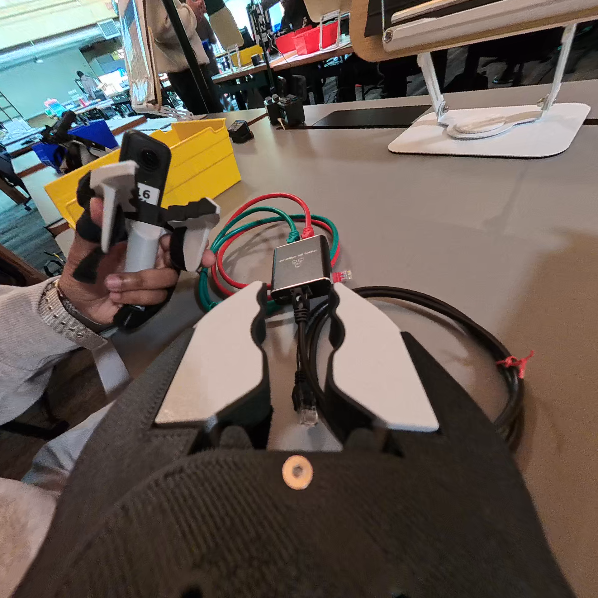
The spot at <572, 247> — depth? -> It's roughly 21.2 cm from the lens.
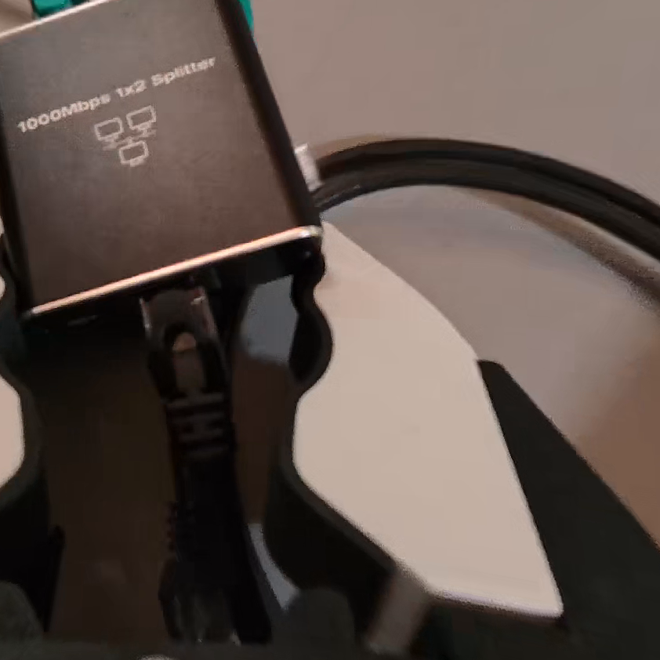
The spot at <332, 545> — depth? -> It's roughly 7.5 cm from the lens.
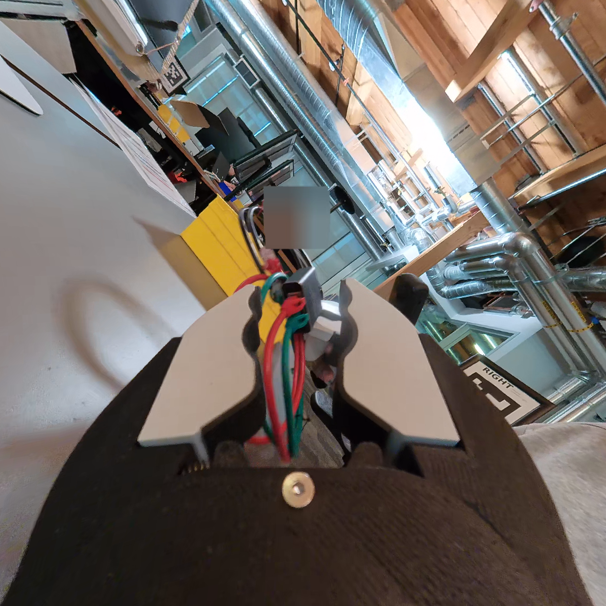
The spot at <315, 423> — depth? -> It's roughly 281.6 cm from the lens.
